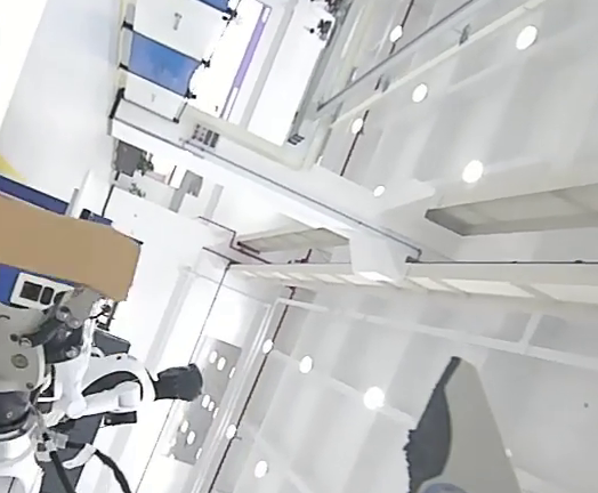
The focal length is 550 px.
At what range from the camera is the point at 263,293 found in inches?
319.66

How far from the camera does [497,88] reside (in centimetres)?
609.3

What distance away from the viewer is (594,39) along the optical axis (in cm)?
515.8

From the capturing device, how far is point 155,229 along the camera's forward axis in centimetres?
730.1

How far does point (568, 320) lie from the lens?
5.704 meters

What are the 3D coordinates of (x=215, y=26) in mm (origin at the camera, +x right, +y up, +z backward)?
(-780, 2000, -5353)

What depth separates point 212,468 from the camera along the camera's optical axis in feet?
24.589

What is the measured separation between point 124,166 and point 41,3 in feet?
22.552

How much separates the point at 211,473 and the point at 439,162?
501.8 centimetres

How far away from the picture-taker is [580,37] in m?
5.277

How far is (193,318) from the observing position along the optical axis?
752.0 cm

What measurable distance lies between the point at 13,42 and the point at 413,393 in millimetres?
6625

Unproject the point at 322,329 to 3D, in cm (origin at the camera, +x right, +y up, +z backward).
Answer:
(34.3, -117.7, -797.7)

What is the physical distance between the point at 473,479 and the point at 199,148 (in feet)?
22.709

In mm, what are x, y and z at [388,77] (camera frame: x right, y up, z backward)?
(1005, 1947, -7157)

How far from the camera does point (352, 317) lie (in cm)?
771.8
